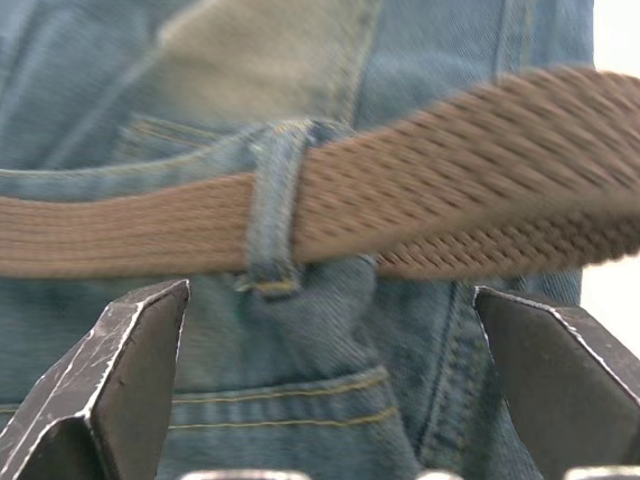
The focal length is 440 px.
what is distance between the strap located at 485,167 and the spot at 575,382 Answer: 4.0 centimetres
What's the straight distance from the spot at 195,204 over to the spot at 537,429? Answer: 9.2 centimetres
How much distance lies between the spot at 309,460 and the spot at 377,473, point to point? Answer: 1.7 centimetres
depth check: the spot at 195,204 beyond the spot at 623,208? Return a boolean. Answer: true
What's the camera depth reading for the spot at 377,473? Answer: 10.5 centimetres
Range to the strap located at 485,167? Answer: 8.4 centimetres
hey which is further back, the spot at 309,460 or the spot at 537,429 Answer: the spot at 309,460
